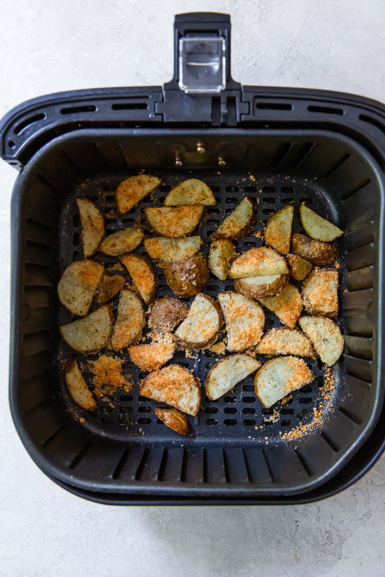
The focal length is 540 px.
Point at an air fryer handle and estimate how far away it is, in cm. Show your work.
Pixel: (202, 53)
Edge pixels: (202, 12), (202, 93)
Span in pixels = 93 - 12 = 81 px
Real span ≈ 5.0 cm
Distance = focal length * real span / span in pixels = 540 * 5.0 / 81 = 33.3 cm
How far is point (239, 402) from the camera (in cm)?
42.2
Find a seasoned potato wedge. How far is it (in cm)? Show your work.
Pixel: (241, 320)
Edge pixels: (231, 291), (249, 348)
Span in pixels = sqrt((249 - 231)^2 + (348 - 291)^2) = 60 px
Real span ≈ 4.6 cm
Distance = focal length * real span / span in pixels = 540 * 4.6 / 60 = 41.4 cm
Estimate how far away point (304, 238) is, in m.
0.416
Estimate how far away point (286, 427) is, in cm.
42.4
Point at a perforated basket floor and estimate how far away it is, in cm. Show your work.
Pixel: (242, 398)
Edge pixels: (187, 172), (212, 442)
Span in pixels = sqrt((212 - 187)^2 + (442 - 172)^2) = 271 px
Real span ≈ 21.5 cm
Distance = focal length * real span / span in pixels = 540 * 21.5 / 271 = 42.8 cm
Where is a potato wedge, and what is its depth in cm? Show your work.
Pixel: (127, 321)
Edge pixels: (120, 350), (132, 291)
Span in pixels = sqrt((132 - 120)^2 + (350 - 291)^2) = 60 px
Real span ≈ 4.7 cm
Distance = focal length * real span / span in pixels = 540 * 4.7 / 60 = 42.3 cm
